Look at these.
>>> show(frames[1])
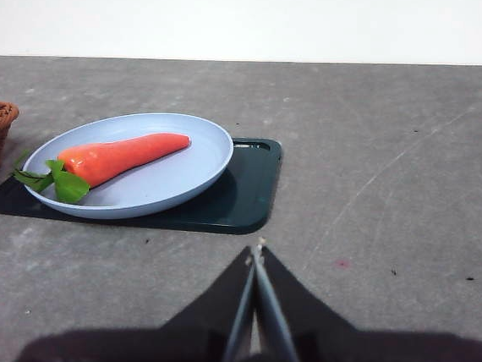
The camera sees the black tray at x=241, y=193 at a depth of 36.6 cm.
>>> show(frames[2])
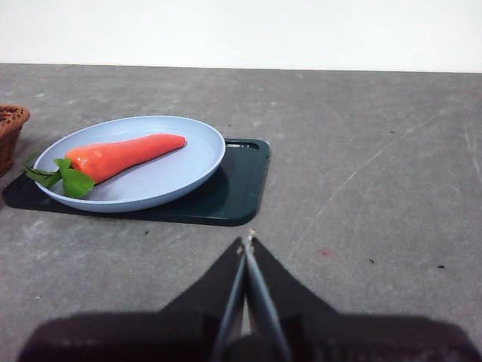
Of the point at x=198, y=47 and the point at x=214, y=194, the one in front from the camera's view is the point at x=214, y=194.
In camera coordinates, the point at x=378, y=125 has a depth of 49.5 cm.
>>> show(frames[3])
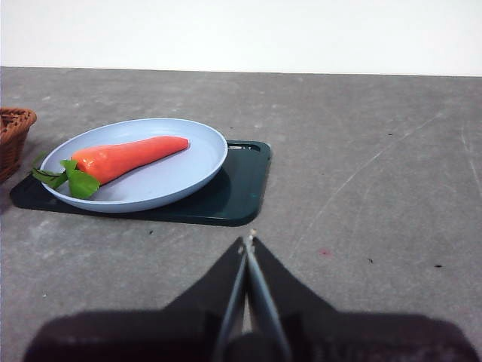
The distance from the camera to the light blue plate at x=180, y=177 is 38.3 cm.
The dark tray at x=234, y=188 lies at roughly 36.7 cm from the camera.
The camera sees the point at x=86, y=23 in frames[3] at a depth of 76.4 cm.
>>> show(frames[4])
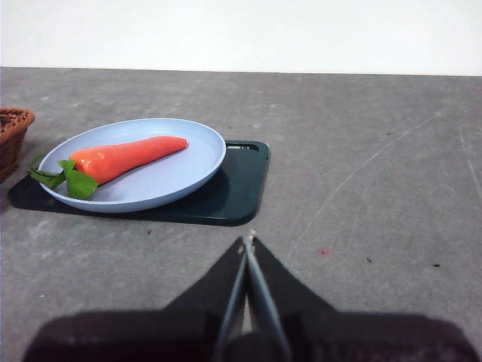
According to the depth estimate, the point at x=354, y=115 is 54.1 cm from the camera.
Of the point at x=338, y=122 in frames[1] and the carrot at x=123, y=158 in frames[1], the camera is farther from the point at x=338, y=122 in frames[1].
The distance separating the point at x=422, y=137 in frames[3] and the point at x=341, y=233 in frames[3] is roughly 24.4 cm.
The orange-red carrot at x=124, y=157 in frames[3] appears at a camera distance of 37.2 cm.
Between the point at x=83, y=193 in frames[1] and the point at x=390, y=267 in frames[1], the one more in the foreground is the point at x=390, y=267 in frames[1].
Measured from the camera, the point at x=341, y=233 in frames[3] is 31.3 cm away.
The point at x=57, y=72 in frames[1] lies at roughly 73.8 cm from the camera.
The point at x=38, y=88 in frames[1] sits 66.2 cm from the camera.
